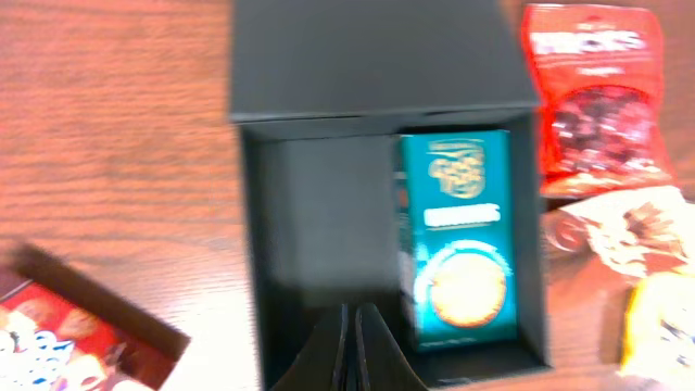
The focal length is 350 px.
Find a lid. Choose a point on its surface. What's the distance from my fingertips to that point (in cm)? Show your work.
Where the fingertips would meet: at (346, 321), depth ≈ 9.5 cm
Lid: at (339, 58), depth ≈ 23.0 cm
Forward = object depth − fingertip depth = 23.0 − 9.5 = 13.5 cm
Right of the fingertips ≈ -0.6 cm
Down from the fingertips ≈ -12.4 cm
Total distance = √(forward² + right² + down²) = √(13.5² + (-0.6)² + (-12.4)²) = 18.3 cm
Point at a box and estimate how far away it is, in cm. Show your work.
Location: (452, 164)
Edges: (450, 133), (461, 345)
Apparent span = √((461 − 450)² + (345 − 133)²) = 212 px
Real span ≈ 16.0 cm
Depth = focal length × real span / apparent span = 350 × 16.0 / 212 = 26.4 cm
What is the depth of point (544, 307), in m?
0.239
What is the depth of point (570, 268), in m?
0.288
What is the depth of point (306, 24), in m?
0.241
